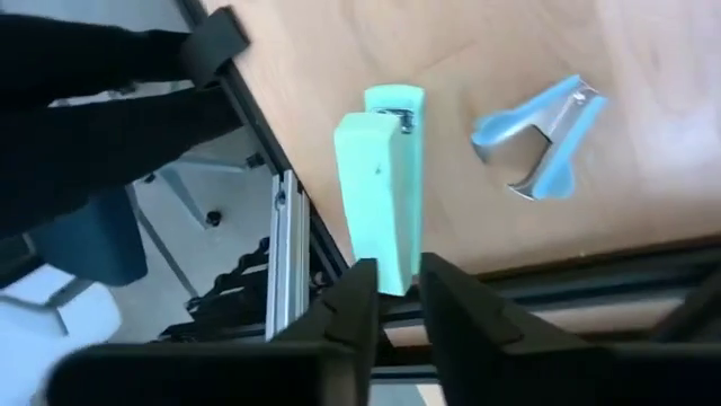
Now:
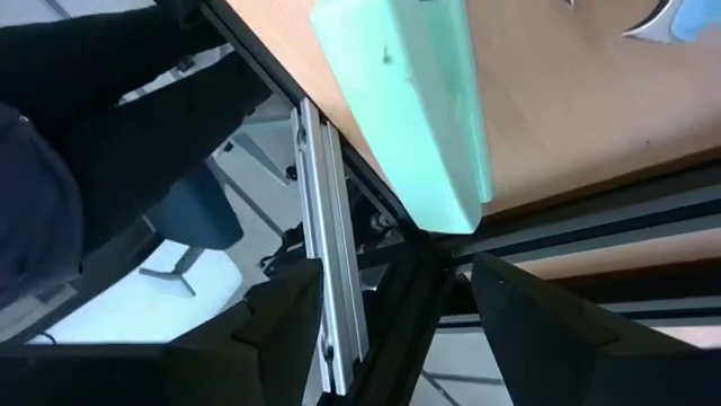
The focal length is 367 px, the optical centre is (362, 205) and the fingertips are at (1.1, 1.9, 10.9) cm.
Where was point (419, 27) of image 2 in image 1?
[398, 153]
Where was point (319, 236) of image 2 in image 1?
[282, 285]
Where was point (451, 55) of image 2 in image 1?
[410, 172]
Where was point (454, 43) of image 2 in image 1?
[413, 165]
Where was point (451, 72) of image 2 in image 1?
[408, 182]
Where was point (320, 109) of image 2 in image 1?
[299, 181]
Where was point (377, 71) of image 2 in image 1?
[370, 177]
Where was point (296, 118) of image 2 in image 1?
[278, 183]
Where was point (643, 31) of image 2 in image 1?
[519, 189]
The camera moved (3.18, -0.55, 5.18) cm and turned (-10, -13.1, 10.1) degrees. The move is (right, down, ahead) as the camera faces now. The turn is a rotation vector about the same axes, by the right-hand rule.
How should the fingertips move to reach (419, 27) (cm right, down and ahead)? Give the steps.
In image 1: (398, 153)
Lens distortion: small
Corrected for the turn = (398, 153) rotated by (10, 13.1, -10.1) degrees = (473, 67)
Parallax in x = 473 - 419 = 54 px
Pixels from centre = 473 - 362 = 111 px
Depth = (focal length * move right - pixels from centre * move ahead) / parallax = (367 * 3.18 - 111 * 5.18) / 54 = (1167.06 - 574.98) / 54 = 592.08 / 54 = 11.0 cm
Right of the camera = (x - centre x) * depth / focal length = (419 - 362) * 11.0 / 367 = 1.7 cm
Down from the camera = (y - centre y) * depth / focal length = (27 - 205) * 11.0 / 367 = -5.3 cm
From the fingertips = (right, down, depth) - fingertips = (1.7, -5.3, 11.0) - (1.1, 1.9, 10.9) = (0.6, -7.2, 0.1) cm
Would the fingertips close on that exact spot? no
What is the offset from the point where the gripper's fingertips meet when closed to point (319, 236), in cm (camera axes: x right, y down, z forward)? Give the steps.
In image 1: (282, 285)
Lens distortion: small
Corrected for the turn = (282, 285) rotated by (10, 13.1, -10.1) degrees = (377, 224)
Parallax in x = 377 - 319 = 58 px
Pixels from centre = 377 - 362 = 15 px
Depth = (focal length * move right - pixels from centre * move ahead) / parallax = (367 * 3.18 - 15 * 5.18) / 58 = (1167.06 - 77.7) / 58 = 1089.36 / 58 = 18.8 cm
Right of the camera = (x - centre x) * depth / focal length = (319 - 362) * 18.8 / 367 = -2.2 cm
Down from the camera = (y - centre y) * depth / focal length = (236 - 205) * 18.8 / 367 = 1.6 cm
From the fingertips = (right, down, depth) - fingertips = (-2.2, 1.6, 18.8) - (1.1, 1.9, 10.9) = (-3.3, -0.3, 7.9) cm
Would the fingertips close on that exact spot? no
